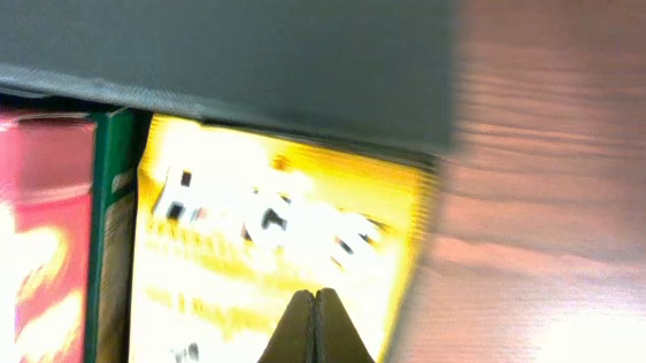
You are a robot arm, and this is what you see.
Q: Find the distance between the spot at (367, 248) and the camera. I need it in centimetres. Return JSON.
A: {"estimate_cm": 13.7}
Q: Give me the range from the camera to the spot at (244, 153). I need it in centimetres. Return JSON.
A: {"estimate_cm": 13.9}
Q: Which is at a greater distance from the camera, the spot at (363, 218) or the spot at (567, 117)? Return JSON.
A: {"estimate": "spot at (567, 117)"}
